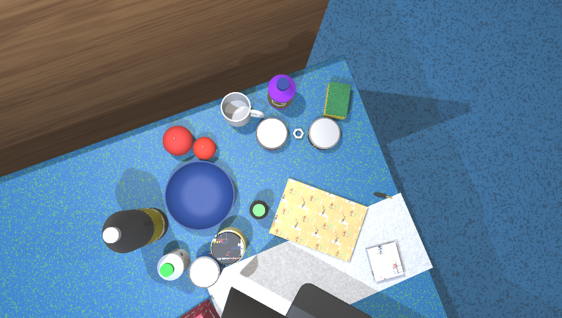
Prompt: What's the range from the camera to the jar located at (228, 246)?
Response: 1017 millimetres

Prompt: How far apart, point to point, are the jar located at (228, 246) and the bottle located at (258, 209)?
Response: 111 millimetres

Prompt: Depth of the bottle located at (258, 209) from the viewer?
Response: 1039 millimetres

